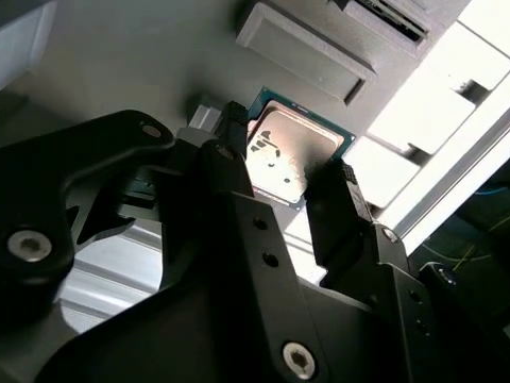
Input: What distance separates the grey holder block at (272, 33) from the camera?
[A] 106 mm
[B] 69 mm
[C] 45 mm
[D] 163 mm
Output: D
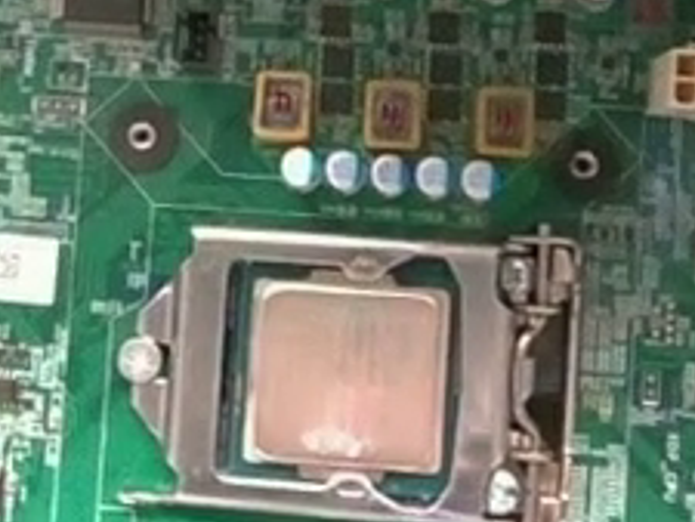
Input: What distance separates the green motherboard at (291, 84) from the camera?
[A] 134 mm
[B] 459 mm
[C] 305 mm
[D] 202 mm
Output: D
